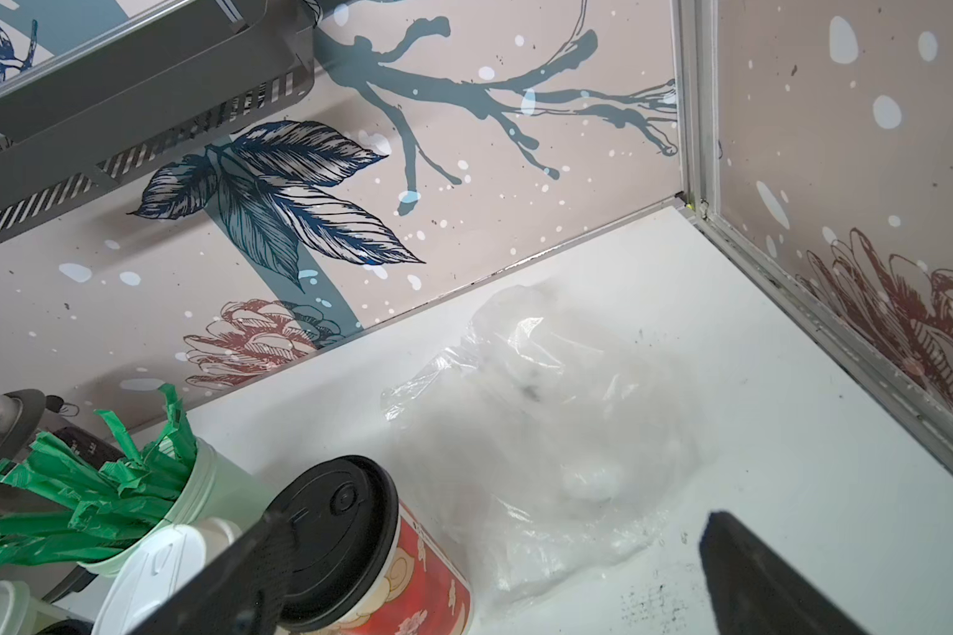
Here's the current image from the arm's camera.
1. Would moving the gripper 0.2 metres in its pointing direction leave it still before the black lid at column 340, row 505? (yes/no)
no
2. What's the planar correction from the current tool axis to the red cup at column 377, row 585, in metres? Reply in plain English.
To center the red cup at column 377, row 585 on the tool axis, the gripper moves 0.067 metres to the left and 0.150 metres down.
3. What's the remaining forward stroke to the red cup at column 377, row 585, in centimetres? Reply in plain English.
Along the gripper's pointing direction, the red cup at column 377, row 585 lies ahead of the fingertips by 7.7 centimetres.
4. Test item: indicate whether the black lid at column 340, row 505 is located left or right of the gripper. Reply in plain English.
With the gripper as reference, the black lid at column 340, row 505 sits to the left.
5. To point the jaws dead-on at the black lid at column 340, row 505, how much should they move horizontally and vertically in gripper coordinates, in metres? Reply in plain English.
The in-plane displacement from the gripper axis to the black lid at column 340, row 505 amounts to 0.093 metres to the left and 0.124 metres down.
